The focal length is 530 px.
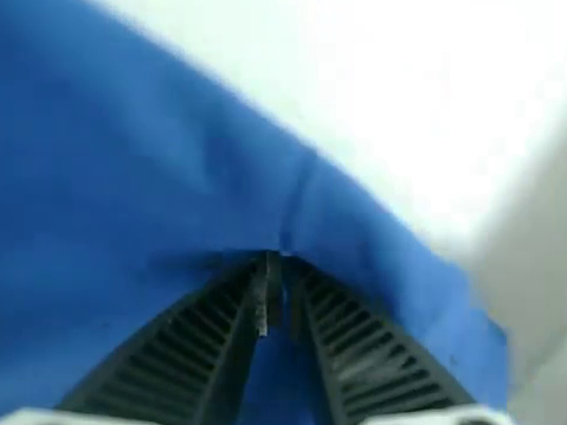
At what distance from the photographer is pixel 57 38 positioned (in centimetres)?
11.4

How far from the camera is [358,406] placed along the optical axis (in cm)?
8.5

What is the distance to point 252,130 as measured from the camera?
11.9 centimetres

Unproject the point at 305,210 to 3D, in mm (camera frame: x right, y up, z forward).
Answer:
(5, 1, 124)

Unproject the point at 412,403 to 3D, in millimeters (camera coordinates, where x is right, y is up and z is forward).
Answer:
(20, -30, 84)

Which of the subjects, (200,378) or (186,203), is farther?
(186,203)

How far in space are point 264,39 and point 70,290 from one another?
7.4cm

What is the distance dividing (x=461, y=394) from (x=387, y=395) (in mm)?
12

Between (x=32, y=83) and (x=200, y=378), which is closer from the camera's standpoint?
(x=200, y=378)

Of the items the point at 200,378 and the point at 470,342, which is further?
the point at 470,342

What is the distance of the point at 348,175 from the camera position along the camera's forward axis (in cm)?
12.0

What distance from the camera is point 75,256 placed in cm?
12.8

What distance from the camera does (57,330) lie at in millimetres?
132

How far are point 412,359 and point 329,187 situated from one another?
0.141ft

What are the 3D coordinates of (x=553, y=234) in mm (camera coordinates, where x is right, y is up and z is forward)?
(66, -6, 129)

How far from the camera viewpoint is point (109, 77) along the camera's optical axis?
11.6 cm

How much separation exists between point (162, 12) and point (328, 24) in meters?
0.036

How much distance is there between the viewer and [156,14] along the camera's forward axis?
0.116 m

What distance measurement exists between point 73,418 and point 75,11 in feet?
0.265

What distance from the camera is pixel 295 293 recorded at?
12.1 cm
